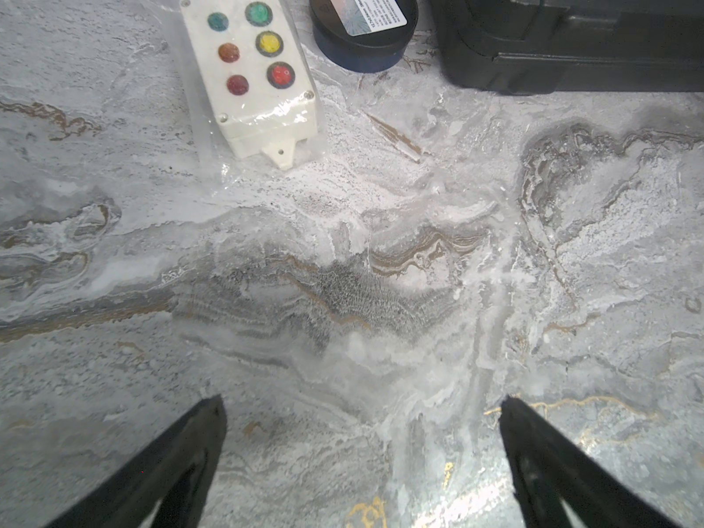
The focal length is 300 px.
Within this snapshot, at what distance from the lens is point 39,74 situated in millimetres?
192

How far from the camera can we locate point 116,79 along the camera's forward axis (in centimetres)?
19.7

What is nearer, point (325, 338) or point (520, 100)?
point (325, 338)

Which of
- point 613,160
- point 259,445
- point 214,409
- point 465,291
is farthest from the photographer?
point 613,160

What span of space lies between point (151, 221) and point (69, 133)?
0.077 m

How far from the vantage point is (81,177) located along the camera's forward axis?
180 millimetres

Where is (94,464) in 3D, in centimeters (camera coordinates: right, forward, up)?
(-12.1, 14.9, -8.9)

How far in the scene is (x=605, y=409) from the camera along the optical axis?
180 millimetres

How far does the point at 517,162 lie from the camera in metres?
0.216

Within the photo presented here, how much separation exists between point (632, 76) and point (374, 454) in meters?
0.316

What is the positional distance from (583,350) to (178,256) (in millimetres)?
256

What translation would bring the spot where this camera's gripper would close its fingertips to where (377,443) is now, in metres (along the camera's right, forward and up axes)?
(0.011, 0.066, -0.044)

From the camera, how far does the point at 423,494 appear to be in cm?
16.0

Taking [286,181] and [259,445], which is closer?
[259,445]

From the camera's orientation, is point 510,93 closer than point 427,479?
No

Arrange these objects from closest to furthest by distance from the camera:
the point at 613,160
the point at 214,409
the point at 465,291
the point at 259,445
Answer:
1. the point at 214,409
2. the point at 259,445
3. the point at 465,291
4. the point at 613,160

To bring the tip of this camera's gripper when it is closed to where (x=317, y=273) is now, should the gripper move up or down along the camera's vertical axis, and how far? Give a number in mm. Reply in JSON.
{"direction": "up", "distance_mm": 41}

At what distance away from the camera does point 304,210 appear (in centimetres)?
18.9

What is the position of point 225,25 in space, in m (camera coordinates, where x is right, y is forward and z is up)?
(-0.073, 0.168, 0.130)

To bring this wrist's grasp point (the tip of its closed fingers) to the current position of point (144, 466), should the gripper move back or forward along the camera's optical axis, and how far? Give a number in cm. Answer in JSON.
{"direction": "back", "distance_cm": 2.8}

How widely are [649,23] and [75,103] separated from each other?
14.54 inches

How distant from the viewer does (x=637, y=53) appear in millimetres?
192

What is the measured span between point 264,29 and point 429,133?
123 mm

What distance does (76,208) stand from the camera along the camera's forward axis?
0.175m

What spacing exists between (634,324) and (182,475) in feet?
0.859

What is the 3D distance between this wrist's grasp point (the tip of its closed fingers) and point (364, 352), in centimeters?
7.6

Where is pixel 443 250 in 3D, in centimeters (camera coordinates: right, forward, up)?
(6.1, 19.3, 0.9)
